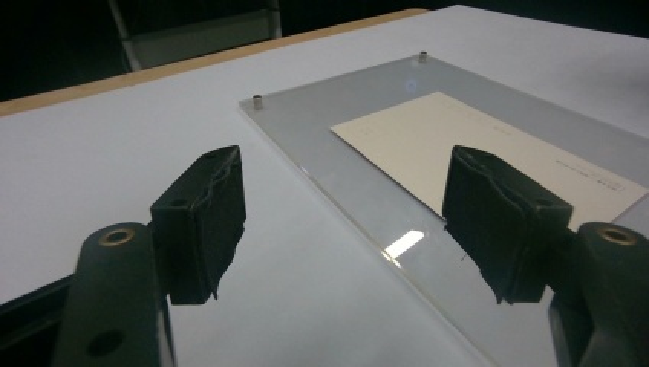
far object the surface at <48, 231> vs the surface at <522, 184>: the surface at <48, 231>
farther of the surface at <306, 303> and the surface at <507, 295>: the surface at <306, 303>
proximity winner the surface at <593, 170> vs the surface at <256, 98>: the surface at <593, 170>
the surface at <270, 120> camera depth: 0.300 m
